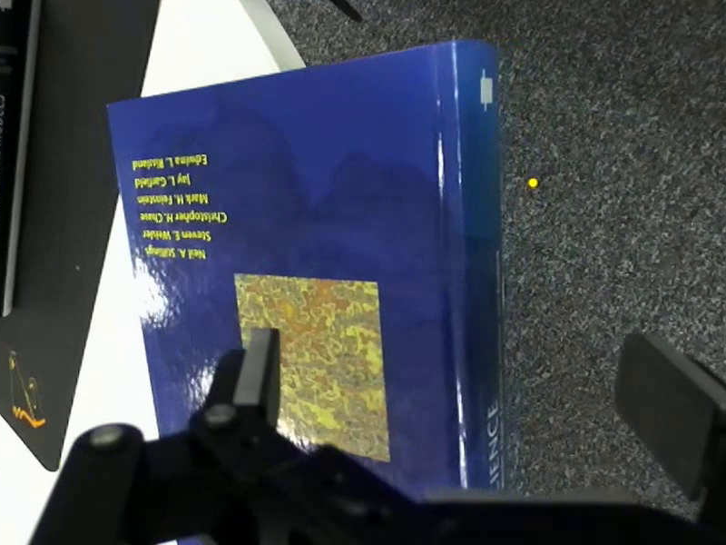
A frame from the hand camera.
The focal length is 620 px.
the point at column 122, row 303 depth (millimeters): 388
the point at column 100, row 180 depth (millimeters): 370
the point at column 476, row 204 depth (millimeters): 219
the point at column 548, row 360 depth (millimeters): 1034
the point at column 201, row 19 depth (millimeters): 303
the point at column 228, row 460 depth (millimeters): 101
